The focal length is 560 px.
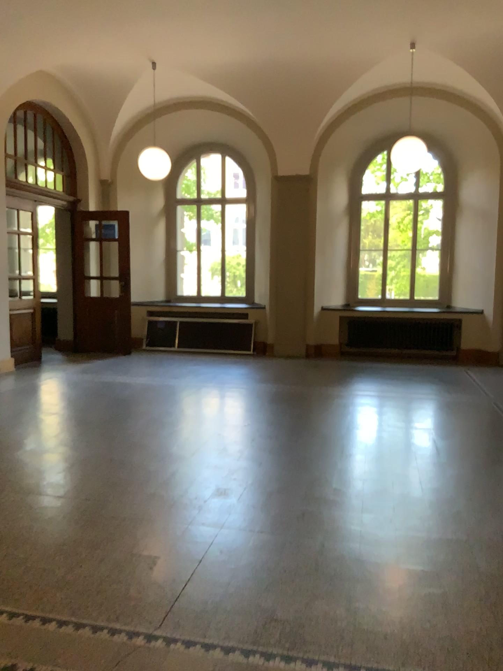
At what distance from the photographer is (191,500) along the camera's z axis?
3699mm

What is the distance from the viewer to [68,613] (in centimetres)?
246

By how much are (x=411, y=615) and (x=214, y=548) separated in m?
1.08

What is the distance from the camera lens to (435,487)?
396 centimetres

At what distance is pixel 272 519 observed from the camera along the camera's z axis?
343 centimetres

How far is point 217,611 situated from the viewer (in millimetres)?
2471

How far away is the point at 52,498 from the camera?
370cm

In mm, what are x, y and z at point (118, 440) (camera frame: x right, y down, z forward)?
(-1176, 995, 4992)

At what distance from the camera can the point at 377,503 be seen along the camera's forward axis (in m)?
3.69

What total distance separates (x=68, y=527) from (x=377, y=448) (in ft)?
8.76

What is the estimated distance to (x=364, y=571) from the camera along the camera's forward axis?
9.30 ft

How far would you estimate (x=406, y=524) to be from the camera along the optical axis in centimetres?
339

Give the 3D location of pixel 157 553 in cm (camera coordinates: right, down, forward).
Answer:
(-50, 120, 299)

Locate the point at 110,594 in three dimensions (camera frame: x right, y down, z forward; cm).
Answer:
(-65, 123, 260)

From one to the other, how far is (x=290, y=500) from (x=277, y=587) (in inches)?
41.5
